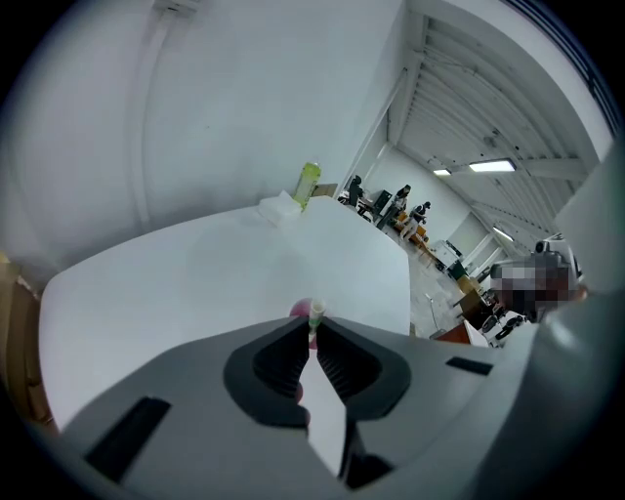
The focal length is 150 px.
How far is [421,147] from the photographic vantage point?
3495 millimetres

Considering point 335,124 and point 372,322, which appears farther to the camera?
point 335,124

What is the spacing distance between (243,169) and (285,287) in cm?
44.8

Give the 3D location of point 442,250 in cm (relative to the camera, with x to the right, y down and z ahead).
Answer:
(481.8, 8.2, 446.5)

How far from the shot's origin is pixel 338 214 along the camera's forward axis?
2.288 feet

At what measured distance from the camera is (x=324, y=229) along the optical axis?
0.522 m

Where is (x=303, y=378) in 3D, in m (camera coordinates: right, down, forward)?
(-0.016, 0.192, 0.175)

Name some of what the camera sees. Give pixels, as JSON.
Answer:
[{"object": "straw", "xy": [315, 314]}]

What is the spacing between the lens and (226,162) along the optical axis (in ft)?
1.256

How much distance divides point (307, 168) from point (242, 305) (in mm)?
430

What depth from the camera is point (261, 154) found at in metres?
0.484

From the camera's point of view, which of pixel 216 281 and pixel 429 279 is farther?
pixel 429 279

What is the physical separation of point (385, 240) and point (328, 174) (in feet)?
2.681

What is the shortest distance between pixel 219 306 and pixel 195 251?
127 mm

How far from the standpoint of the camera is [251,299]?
238mm

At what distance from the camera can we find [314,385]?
172 millimetres

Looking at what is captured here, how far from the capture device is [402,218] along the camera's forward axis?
5186 mm

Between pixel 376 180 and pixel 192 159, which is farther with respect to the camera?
pixel 376 180
